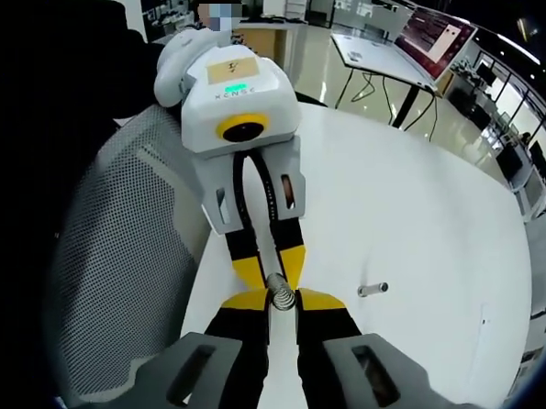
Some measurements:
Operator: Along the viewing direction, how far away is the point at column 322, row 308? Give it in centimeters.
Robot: Roughly 8.1 centimeters from the viewpoint.
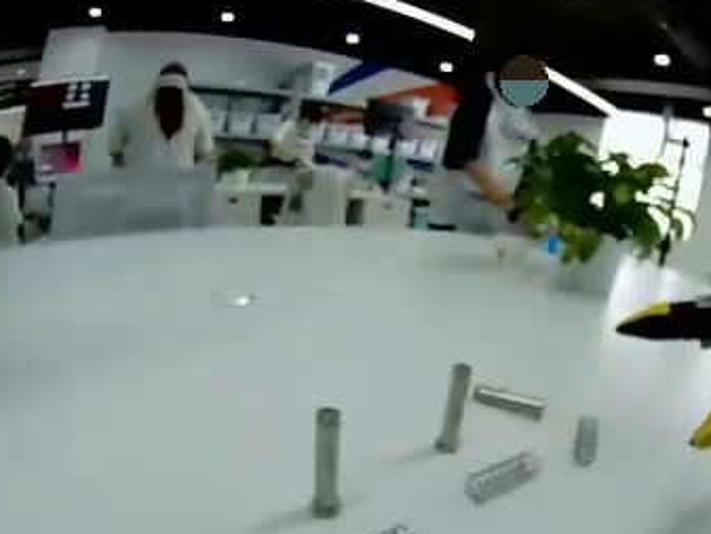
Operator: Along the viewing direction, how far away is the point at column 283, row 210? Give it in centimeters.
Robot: Roughly 302.7 centimeters from the viewpoint.
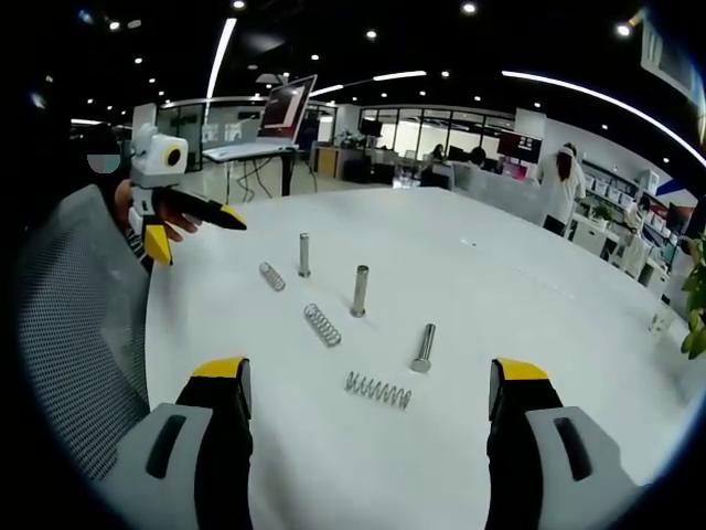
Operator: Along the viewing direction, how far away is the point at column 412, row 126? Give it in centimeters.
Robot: Roughly 473.4 centimeters from the viewpoint.
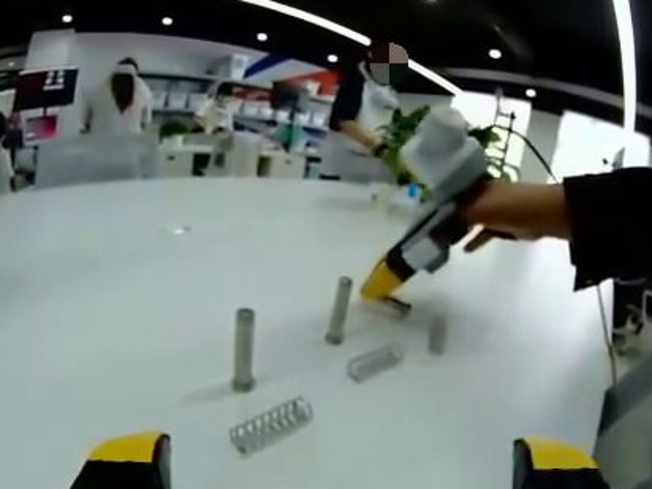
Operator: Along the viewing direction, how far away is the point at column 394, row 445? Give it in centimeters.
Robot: Roughly 17.6 centimeters from the viewpoint.
